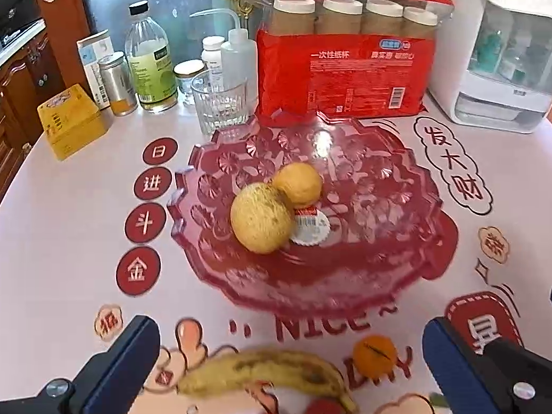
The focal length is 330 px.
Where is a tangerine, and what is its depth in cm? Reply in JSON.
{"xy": [375, 354], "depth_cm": 24.9}
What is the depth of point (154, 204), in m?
0.39
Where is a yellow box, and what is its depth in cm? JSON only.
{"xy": [71, 121], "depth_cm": 42.9}
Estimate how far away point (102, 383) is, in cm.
6.9
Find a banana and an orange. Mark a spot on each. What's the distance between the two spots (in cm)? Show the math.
Banana: pixel (268, 374), depth ≈ 24.2 cm
Orange: pixel (301, 183), depth ≈ 34.5 cm
Offset in the image plane ≈ 16.6 cm
Depth offset = 34.5 − 24.2 = 10.3 cm
Straight-line distance = √(offset in the image plane² + depth offset²) = √(16.6² + 10.3²) = 19.5 cm
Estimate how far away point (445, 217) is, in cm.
38.0
